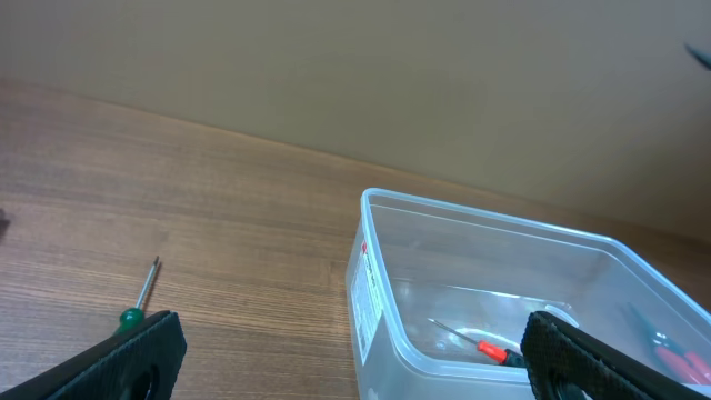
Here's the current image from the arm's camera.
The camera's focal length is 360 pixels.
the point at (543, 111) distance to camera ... 623 mm.
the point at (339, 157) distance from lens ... 621 mm.
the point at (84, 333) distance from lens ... 242 mm.
